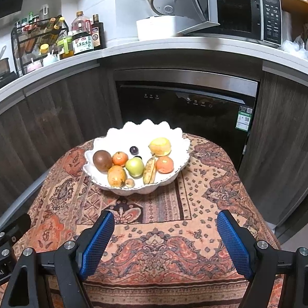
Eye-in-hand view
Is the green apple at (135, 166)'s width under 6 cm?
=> Yes.
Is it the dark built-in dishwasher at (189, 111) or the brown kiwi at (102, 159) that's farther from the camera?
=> The dark built-in dishwasher.
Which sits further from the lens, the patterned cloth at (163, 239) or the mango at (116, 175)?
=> The mango.
